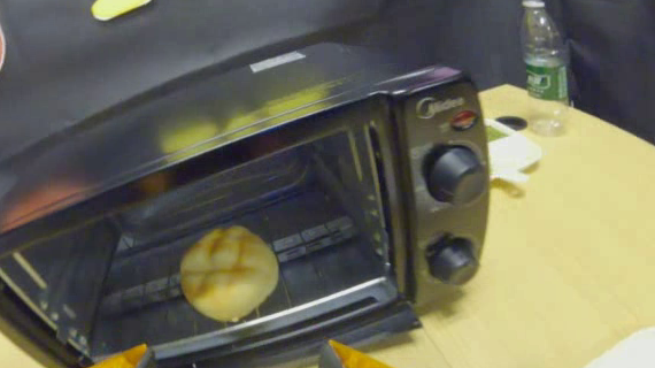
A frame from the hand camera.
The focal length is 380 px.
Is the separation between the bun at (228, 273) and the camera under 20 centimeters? Nope
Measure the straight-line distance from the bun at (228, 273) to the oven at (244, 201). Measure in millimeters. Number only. 167
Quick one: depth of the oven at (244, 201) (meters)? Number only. 0.431
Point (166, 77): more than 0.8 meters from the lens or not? Nope
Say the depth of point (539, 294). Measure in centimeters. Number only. 26.9
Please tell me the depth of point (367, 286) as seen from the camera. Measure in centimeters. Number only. 27.8
